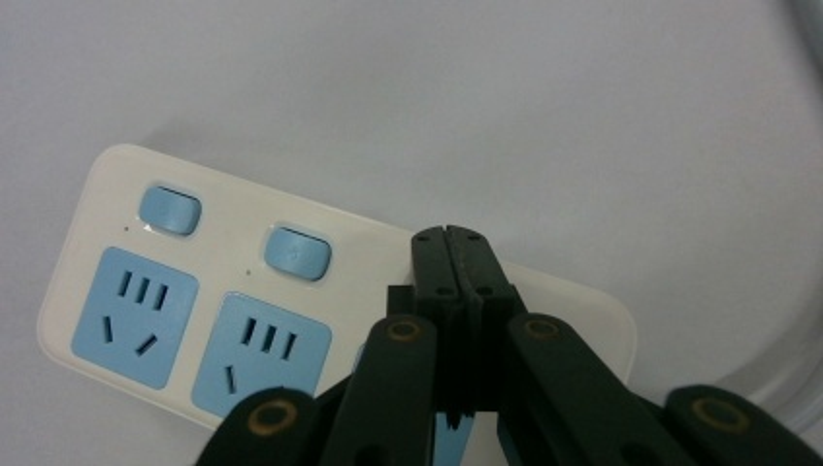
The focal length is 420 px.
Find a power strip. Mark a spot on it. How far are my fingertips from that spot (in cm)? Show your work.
Where the fingertips would meet: at (447, 261), depth ~ 11.4 cm
Power strip: at (216, 301), depth ~ 12.0 cm
Forward = object depth - fingertip depth = 12.0 - 11.4 = 0.6 cm
Right of the fingertips ~ -6.5 cm
Down from the fingertips ~ 1.2 cm
Distance = sqrt(forward**2 + right**2 + down**2) = sqrt(0.6**2 + (-6.5)**2 + 1.2**2) = 6.6 cm
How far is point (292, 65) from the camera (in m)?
0.158
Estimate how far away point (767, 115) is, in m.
0.134
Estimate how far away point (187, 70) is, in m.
0.163
